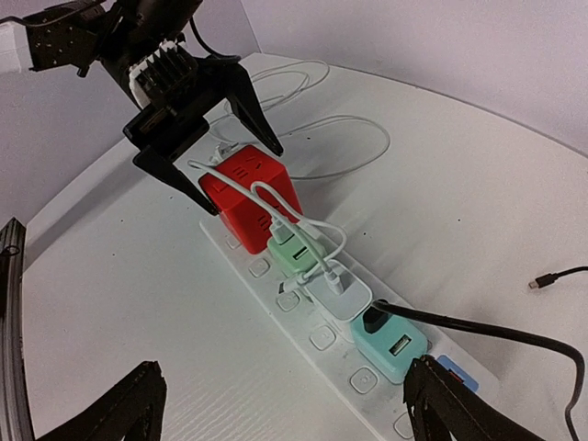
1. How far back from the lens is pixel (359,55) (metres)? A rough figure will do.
That's 0.50 m.
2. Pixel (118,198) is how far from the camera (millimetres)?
474 mm, roughly.
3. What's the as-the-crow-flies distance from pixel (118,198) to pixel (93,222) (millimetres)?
roughly 59 mm
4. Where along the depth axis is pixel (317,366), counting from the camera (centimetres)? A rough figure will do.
Close to 19 cm.
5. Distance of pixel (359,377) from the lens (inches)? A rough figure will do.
I'd estimate 7 in.
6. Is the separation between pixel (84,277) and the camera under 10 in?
No
